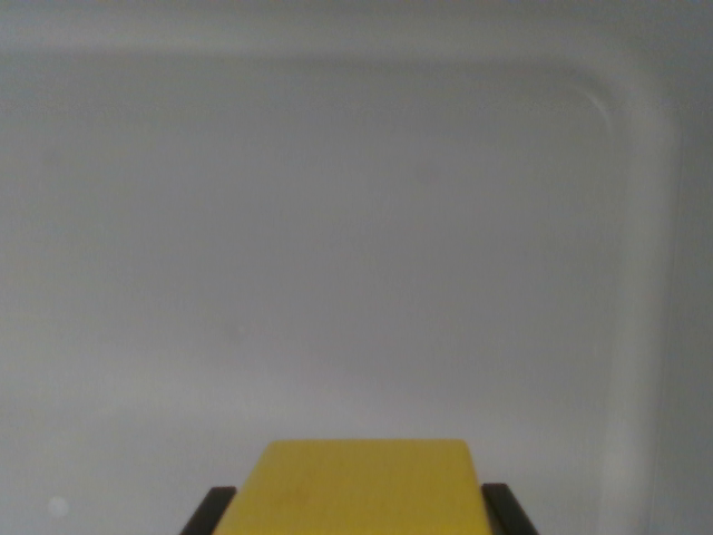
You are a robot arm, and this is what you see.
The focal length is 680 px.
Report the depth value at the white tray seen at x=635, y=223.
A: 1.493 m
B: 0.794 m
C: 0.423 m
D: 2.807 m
C
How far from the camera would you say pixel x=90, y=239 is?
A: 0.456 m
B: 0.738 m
A
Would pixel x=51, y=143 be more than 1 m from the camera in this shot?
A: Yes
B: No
B
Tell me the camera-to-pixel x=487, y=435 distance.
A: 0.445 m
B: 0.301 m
A
